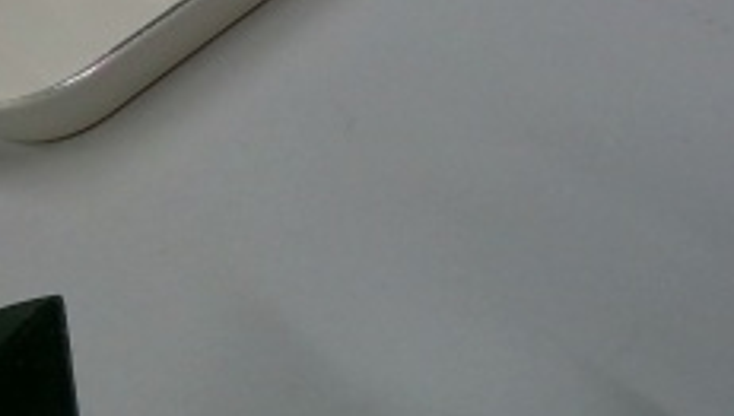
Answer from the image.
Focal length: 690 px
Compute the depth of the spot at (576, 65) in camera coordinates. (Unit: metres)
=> 0.166 m
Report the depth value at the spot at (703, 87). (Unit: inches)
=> 6.2 in
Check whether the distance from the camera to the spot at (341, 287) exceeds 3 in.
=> yes
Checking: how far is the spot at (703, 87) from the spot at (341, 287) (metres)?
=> 0.093 m
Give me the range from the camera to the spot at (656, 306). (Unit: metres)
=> 0.125 m
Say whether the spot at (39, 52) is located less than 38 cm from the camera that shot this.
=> yes
